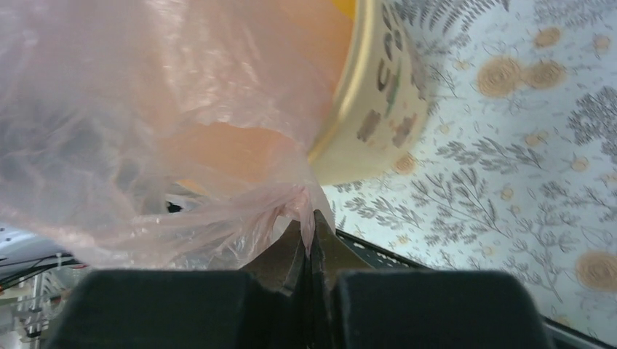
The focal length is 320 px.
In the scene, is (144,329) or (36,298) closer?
(144,329)

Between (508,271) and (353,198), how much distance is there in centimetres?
20.0

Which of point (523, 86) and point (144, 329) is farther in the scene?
point (523, 86)

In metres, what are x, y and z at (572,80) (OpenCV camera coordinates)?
(0.262, -0.098, 0.312)

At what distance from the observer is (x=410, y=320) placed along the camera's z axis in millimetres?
30

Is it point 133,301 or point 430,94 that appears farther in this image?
point 430,94

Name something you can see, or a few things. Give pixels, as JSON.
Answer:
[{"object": "film", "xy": [145, 130]}]

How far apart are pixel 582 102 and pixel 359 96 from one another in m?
0.27

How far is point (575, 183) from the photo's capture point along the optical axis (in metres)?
0.31

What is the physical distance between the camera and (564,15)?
0.32 metres

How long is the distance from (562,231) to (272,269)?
0.36 metres

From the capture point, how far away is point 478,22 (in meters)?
0.36

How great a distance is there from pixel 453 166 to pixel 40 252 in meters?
0.81

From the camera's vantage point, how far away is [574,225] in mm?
312

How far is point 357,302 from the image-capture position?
0.104 ft

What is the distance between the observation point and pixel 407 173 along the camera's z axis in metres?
0.40

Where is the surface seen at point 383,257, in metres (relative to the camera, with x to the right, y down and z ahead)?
(0.096, 0.106, 0.419)

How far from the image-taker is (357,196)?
0.44 metres
